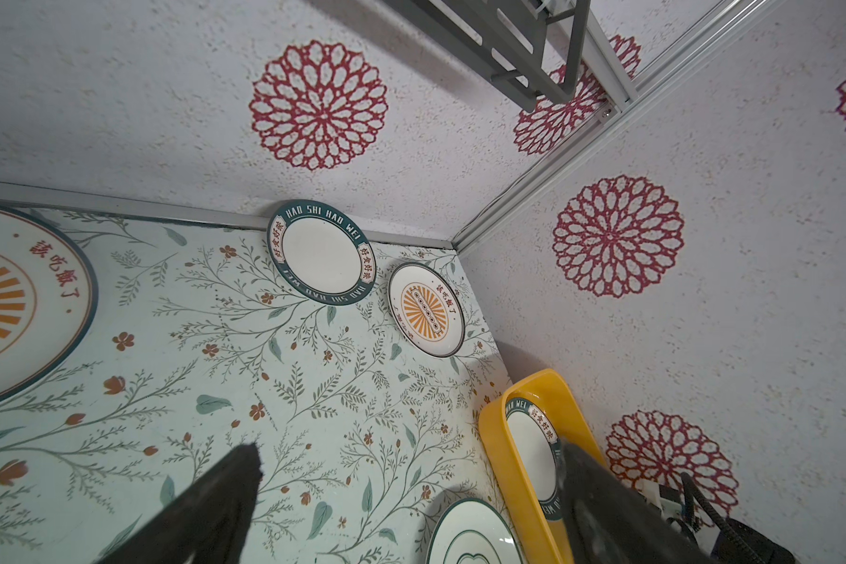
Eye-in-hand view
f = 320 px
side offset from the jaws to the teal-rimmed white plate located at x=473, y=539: 9 cm right
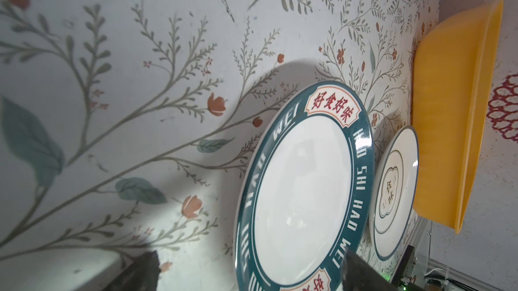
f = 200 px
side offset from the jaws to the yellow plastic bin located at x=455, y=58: 27 cm right
